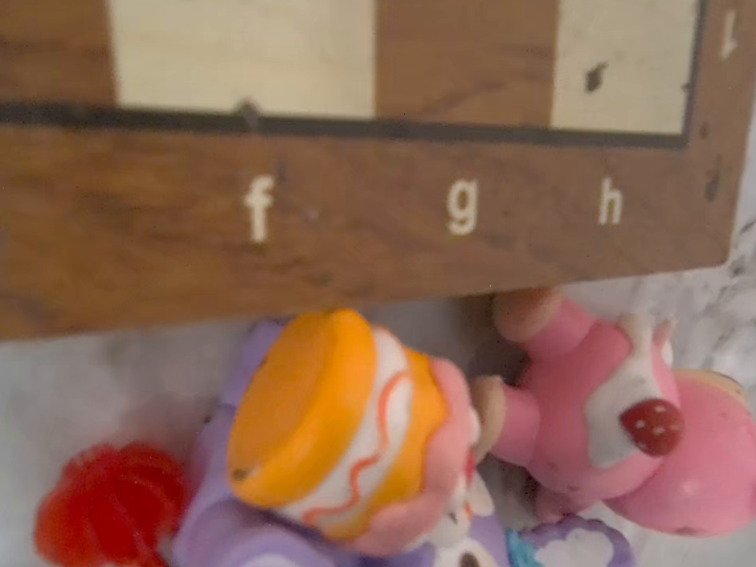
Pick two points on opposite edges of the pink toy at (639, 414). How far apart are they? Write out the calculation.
Physical span ≈ 3.5 cm
Edges: (628, 518), (649, 326)
Span in pixels = √((649 − 628)² + (518 − 326)²) = 193 px
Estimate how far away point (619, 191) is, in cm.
8.0
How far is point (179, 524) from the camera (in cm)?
8.1
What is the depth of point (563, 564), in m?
0.099
